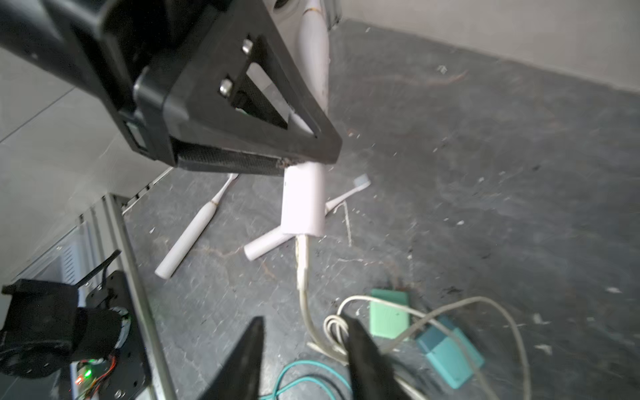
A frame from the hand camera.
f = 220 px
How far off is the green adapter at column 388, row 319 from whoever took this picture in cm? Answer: About 24.0 cm
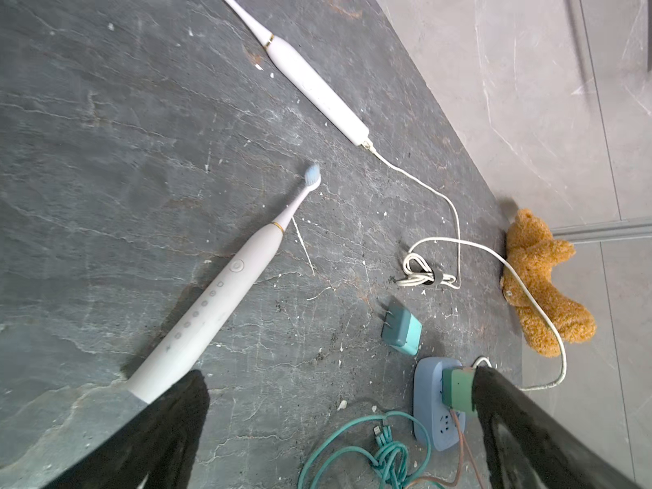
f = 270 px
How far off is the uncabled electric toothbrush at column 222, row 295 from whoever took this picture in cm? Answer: About 19.6 cm
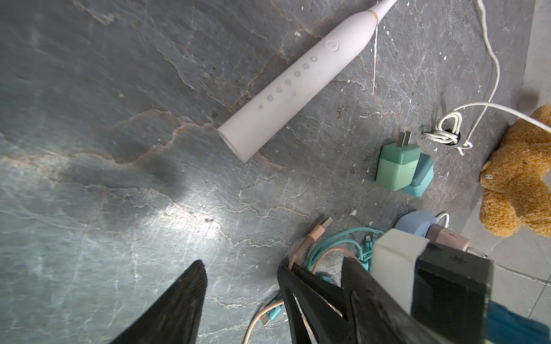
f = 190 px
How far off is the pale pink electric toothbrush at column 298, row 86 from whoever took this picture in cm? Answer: About 11.6 cm
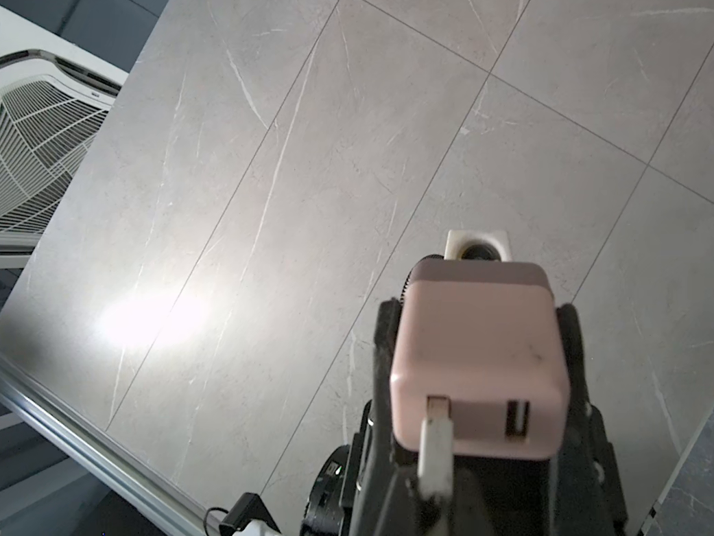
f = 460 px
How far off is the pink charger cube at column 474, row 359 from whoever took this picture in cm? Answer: About 10.0 cm
